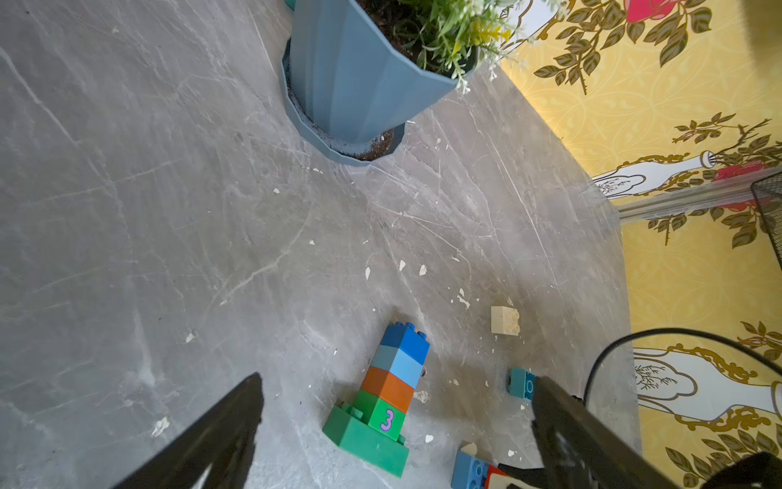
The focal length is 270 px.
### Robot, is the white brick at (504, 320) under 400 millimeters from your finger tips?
yes

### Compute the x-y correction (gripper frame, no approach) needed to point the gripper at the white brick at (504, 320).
right: 142 millimeters, then down: 157 millimeters

